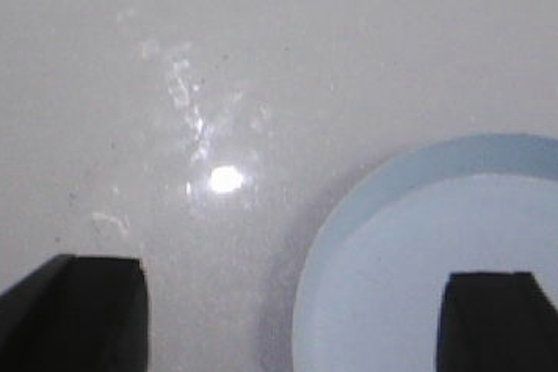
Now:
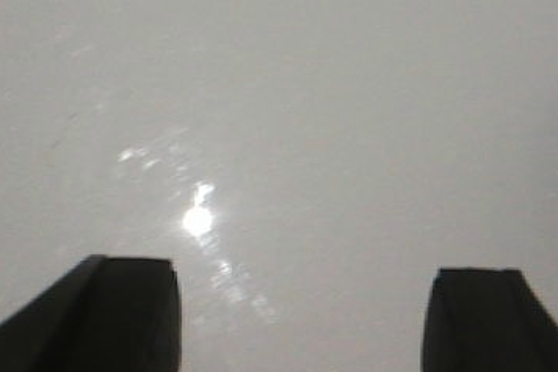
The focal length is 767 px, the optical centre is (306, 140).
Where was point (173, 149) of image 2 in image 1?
[319, 115]
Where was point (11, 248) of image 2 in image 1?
[140, 171]
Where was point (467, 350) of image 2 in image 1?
on the gripper
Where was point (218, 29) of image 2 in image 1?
[386, 3]
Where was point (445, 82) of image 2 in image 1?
out of view
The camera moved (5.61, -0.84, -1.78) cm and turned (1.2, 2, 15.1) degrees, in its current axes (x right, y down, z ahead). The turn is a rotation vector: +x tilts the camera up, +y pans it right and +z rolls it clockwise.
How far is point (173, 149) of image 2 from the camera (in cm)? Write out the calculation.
Match in image 1: (319, 115)
Lens distortion: small
With the camera's turn undone = (319, 115) rotated by (-1.2, -2, -15.1) degrees = (288, 132)
Parallax in x = 288 - 173 = 115 px
Pixels from centre = 288 - 306 = -18 px
Depth = (focal length * move right - pixels from centre * move ahead) / parallax = (767 * 5.61 - (-18) * (-1.78)) / 115 = (4302.87 - 32.04) / 115 = 4270.83 / 115 = 37.1 cm
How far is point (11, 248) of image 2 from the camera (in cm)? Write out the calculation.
Match in image 1: (140, 171)
Lens distortion: small
With the camera's turn undone = (140, 171) rotated by (-1.2, -2, -15.1) degrees = (128, 233)
Parallax in x = 128 - 11 = 117 px
Pixels from centre = 128 - 306 = -178 px
Depth = (focal length * move right - pixels from centre * move ahead) / parallax = (767 * 5.61 - (-178) * (-1.78)) / 117 = (4302.87 - 316.84) / 117 = 3986.03 / 117 = 34.1 cm
